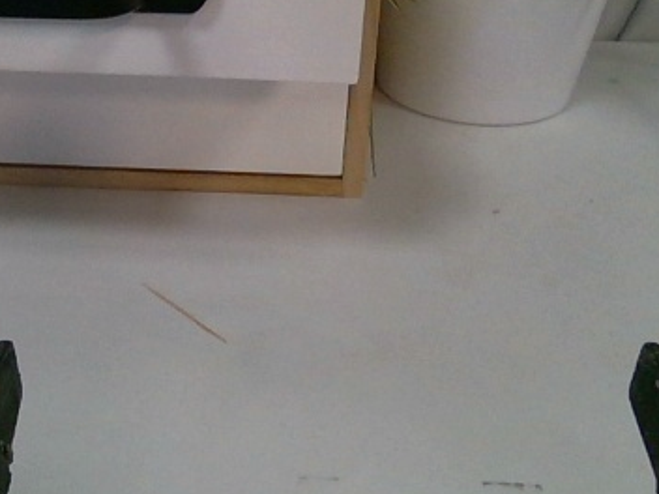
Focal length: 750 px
estimated depth of the spot at (x=330, y=38) (mm) = 284
the potted plant near (x=502, y=15) depth from viewpoint (mm) = 468
the spot at (x=341, y=315) depth value (mm) = 355
